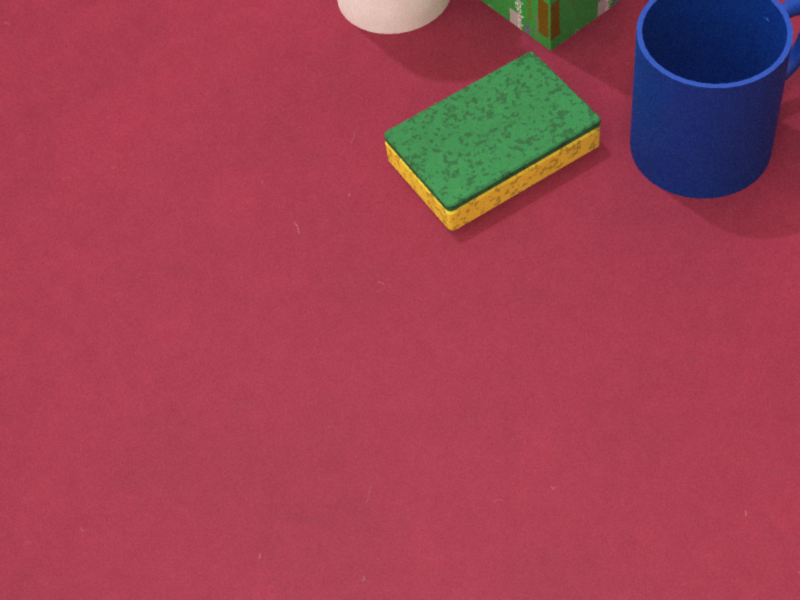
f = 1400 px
How far away from the viewer does the spot at (x=794, y=25) sit in cm?
Approximately 87.0 cm
I want to know how far the sponge at (x=492, y=140) is from the spot at (x=532, y=427). In cm, please.
Approximately 17.8 cm
how far away is the sponge at (x=492, y=140) from the camera in this shot
In cm, please.
Approximately 81.0 cm
how far away is the spot at (x=596, y=13) from the camera in this shot
In cm, please.
Approximately 88.6 cm
